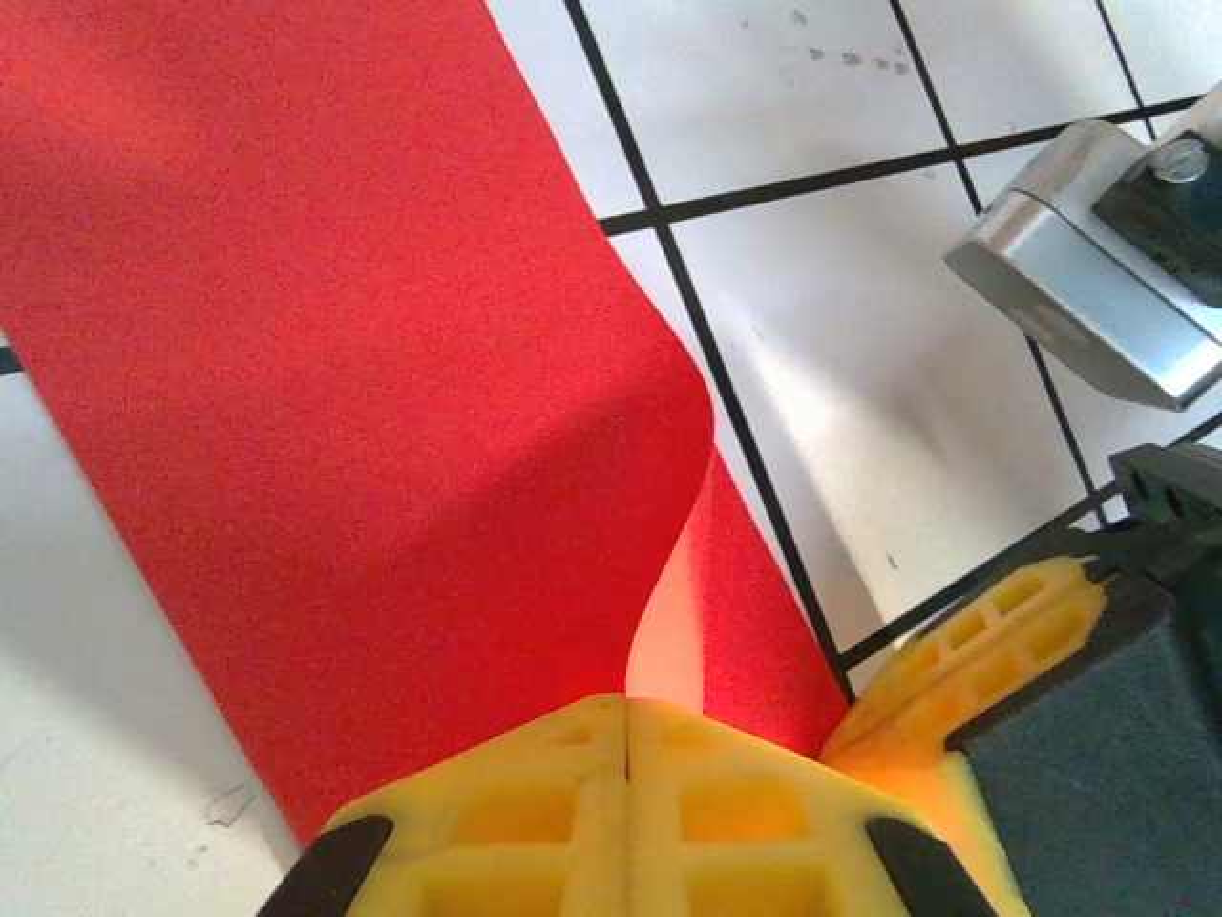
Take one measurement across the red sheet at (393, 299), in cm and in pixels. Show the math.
Physical size ≈ 9.6 cm
Edges: (89, 475), (577, 194)
Size in the image = sqrt((577 - 89)^2 + (475 - 194)^2) = 563 px
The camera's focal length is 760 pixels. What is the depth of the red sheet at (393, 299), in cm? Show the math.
Distance from the camera = focal length * physical size / size in the image = 760 * 9.6 / 563 = 13.0 cm
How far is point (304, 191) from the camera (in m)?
0.13
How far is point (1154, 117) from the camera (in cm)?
24.8
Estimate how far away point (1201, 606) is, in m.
0.10
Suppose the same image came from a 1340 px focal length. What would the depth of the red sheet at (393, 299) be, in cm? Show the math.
Distance from the camera = focal length * physical size / size in the image = 1340 * 9.6 / 563 = 22.8 cm
